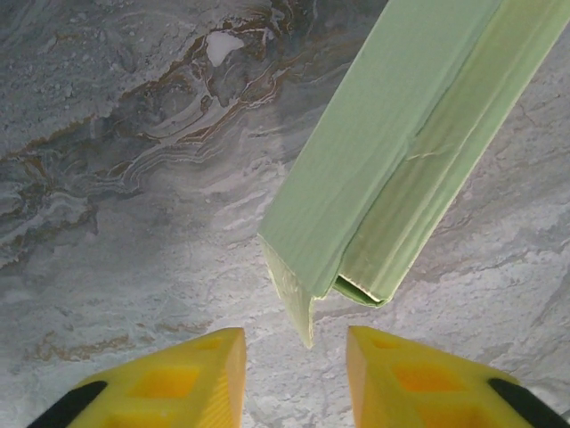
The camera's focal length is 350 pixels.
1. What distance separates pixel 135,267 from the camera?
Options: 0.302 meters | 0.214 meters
0.214 meters
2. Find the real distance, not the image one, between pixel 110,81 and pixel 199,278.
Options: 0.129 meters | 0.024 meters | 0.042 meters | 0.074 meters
0.129 meters
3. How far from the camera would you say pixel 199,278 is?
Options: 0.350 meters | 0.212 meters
0.212 meters
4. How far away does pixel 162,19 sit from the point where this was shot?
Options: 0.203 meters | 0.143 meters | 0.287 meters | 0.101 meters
0.203 meters
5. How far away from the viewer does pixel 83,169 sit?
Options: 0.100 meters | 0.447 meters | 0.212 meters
0.212 meters
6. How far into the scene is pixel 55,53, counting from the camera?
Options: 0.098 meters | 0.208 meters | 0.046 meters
0.208 meters
